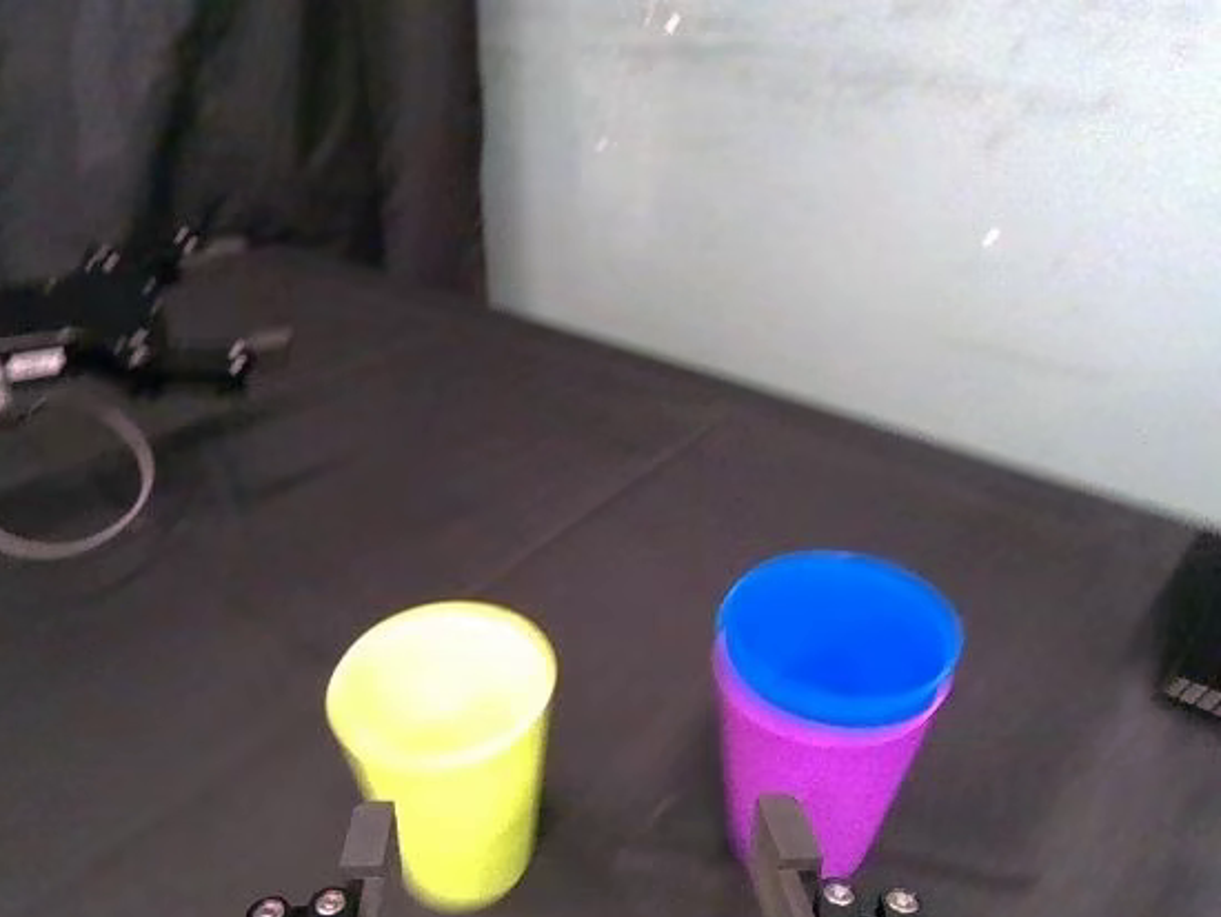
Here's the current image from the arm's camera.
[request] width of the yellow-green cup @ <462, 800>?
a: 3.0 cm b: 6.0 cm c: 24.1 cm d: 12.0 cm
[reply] b
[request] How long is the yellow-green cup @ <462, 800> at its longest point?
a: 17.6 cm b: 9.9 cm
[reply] b
